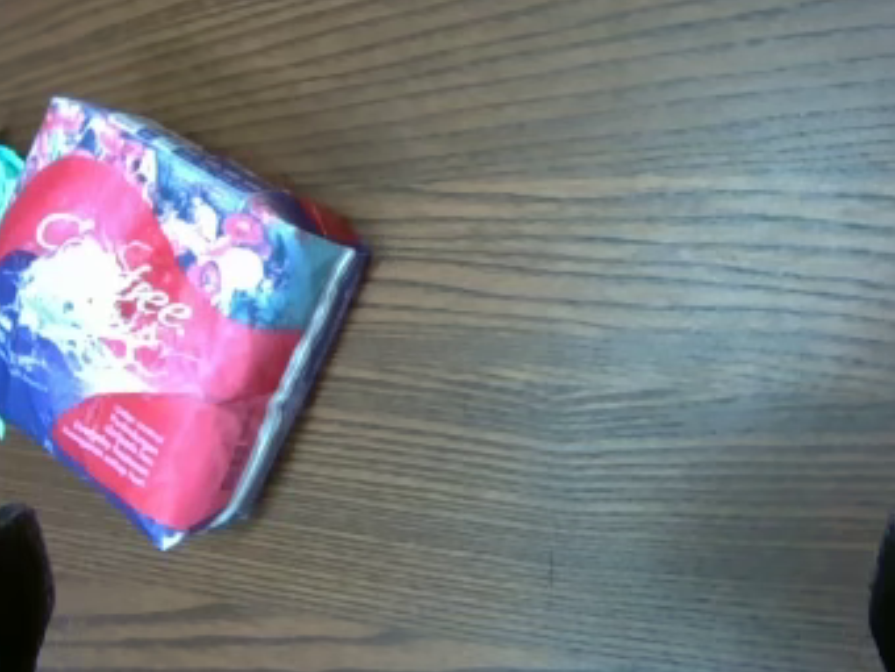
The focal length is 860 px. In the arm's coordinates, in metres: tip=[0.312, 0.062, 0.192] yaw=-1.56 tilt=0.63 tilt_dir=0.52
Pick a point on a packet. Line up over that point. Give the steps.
Packet: pixel (167, 275)
Spot straight below the gripper: (662, 412)
Offset right in the image ≈ -0.159 m
Offset up in the image ≈ 0.044 m
Image right, in the arm's axes = (cos(yaw), sin(yaw)) = (cos(-1.56), sin(-1.56)) = (0.011, -1.000)
Image up, in the arm's axes = (-sin(yaw), cos(yaw)) = (1.000, 0.011)
Move = offset right · image right + offset up · image up = -0.159 · (0.011, -1.000) + 0.044 · (1.000, 0.011) = (0.042, 0.159) m
Goal = tip + move = (0.312, 0.062) + (0.042, 0.159) = (0.354, 0.221) m
Length of the move = √(0.042² + 0.159²) = 0.164 m
Already lined up (within 0.02 m)? 0.164 ≥ 0.02, so no
